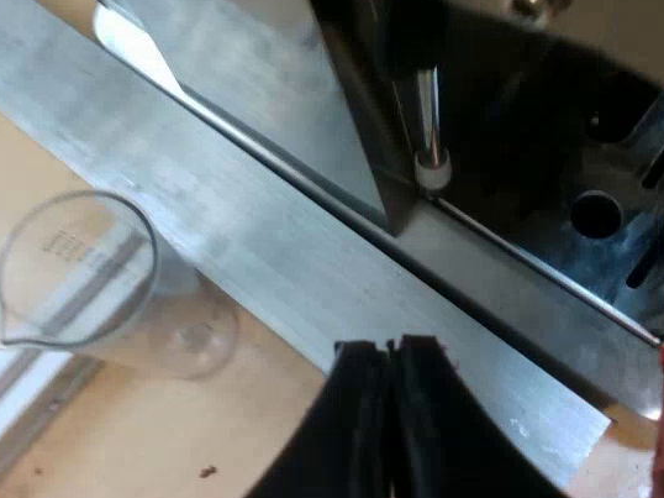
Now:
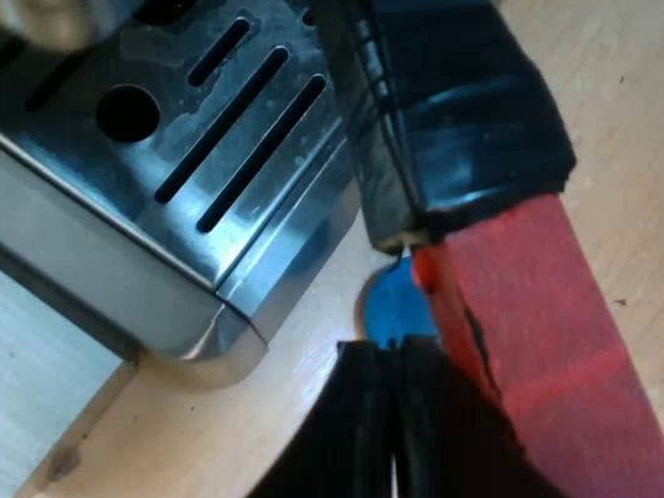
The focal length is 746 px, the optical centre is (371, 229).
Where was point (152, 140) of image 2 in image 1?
[618, 235]
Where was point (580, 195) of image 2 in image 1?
out of view
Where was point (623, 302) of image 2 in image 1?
out of view
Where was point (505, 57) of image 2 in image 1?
moved
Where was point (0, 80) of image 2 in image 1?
[497, 197]
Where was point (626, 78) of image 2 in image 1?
out of view
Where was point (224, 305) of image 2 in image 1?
out of view
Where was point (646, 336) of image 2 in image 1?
out of view
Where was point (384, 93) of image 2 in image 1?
moved
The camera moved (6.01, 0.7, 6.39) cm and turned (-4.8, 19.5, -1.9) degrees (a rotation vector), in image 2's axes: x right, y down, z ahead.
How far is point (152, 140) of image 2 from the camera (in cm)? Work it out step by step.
Same point in image 1: (618, 235)
Lens distortion: small
Without the rotation = (618, 235) rotated by (4.8, -19.5, 1.9) degrees = (357, 177)
Shift in x = 357 - 152 = 205 px
Pixels from centre = 357 - 371 = -14 px
Depth = (focal length * move right - pixels from centre * move ahead) / shift = (746 * 6.01 - (-14) * 6.39) / 205 = (4483.46 - (-89.46)) / 205 = 4572.92 / 205 = 22.3 cm
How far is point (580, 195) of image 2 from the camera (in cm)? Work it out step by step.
Same point in image 1: out of view, so can't triangulate
Depth ~ 32.4 cm
